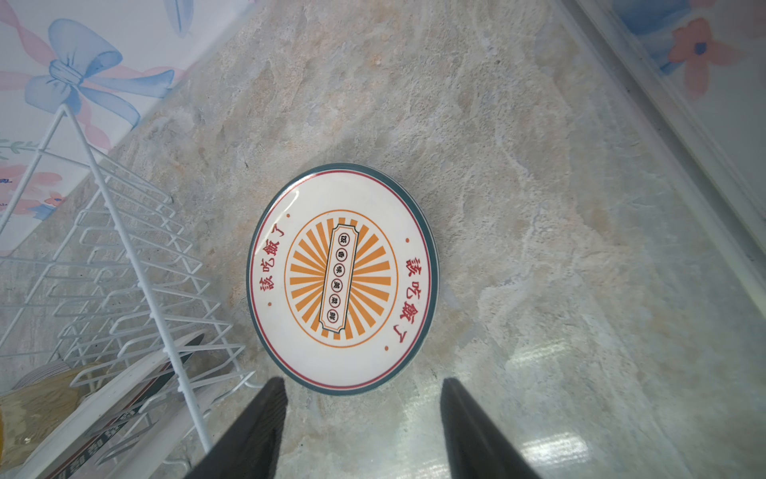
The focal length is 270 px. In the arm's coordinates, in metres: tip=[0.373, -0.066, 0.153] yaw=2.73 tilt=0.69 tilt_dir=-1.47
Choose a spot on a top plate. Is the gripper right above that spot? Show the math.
Top plate: pixel (344, 265)
Going straight down, the gripper lands at: (416, 331)
Error right in the picture: about -0.064 m
Error up in the picture: about 0.047 m
Picture right, in the arm's axes = (cos(yaw), sin(yaw)) = (cos(2.73), sin(2.73)) = (-0.916, 0.400)
Picture up, in the arm's axes = (-sin(yaw), cos(yaw)) = (-0.400, -0.916)
Move = error right * picture right + error up * picture up = -0.064 * (-0.916, 0.400) + 0.047 * (-0.400, -0.916) = (0.040, -0.069) m
New position = tip + move = (0.373, -0.066) + (0.040, -0.069) = (0.413, -0.135) m
Distance to move = sqrt(0.040^2 + (-0.069)^2) = 0.080 m
Lined up (within 0.02 m)? 0.080 >= 0.02, so no
